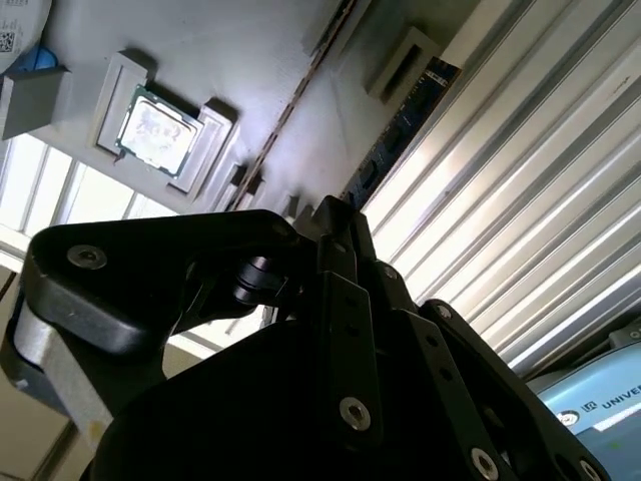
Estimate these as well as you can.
depth of the surface at (258, 60)
200 millimetres

What's the spatial distance between the surface at (609, 104) and the surface at (415, 15)?
118 millimetres

From the camera, how far is the surface at (371, 433)?
61 millimetres

Find the distance between the surface at (486, 91) and the camera.
211 millimetres

